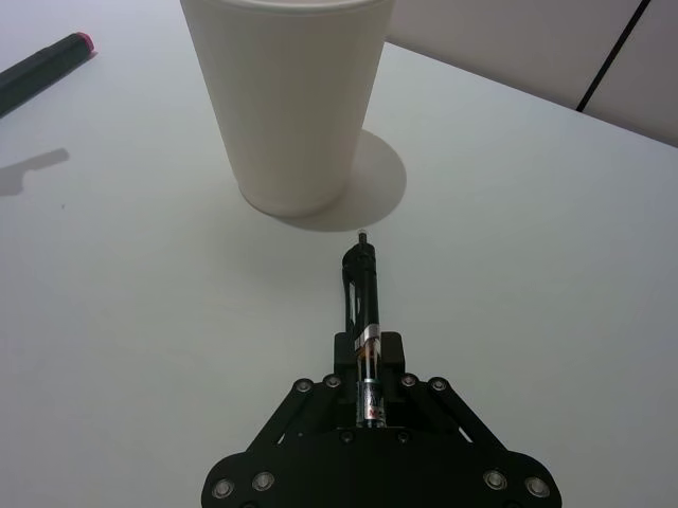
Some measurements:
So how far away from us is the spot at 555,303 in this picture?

0.204 m

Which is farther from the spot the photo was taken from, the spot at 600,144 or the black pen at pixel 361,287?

The spot at 600,144

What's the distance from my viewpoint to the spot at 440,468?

0.105 m

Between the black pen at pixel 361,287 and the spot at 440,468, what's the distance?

0.089 m

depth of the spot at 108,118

0.262 m

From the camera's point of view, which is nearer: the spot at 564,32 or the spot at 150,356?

The spot at 150,356

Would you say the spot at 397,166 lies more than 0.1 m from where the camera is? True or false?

True

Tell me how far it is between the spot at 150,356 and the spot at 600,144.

0.306 m

